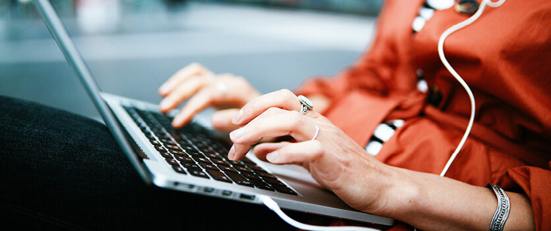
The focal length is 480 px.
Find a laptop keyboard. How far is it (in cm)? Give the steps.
Location: (201, 152)
Edges: (123, 106), (295, 195)
Span in pixels = √((295 - 123)² + (195 - 106)²) = 194 px
Physical span ≈ 19.0 cm
Depth = focal length · physical span / span in pixels = 480 · 19.0 / 194 = 47.0 cm
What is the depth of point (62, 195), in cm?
40.7
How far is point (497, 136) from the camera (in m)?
0.497
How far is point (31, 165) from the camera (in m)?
0.410
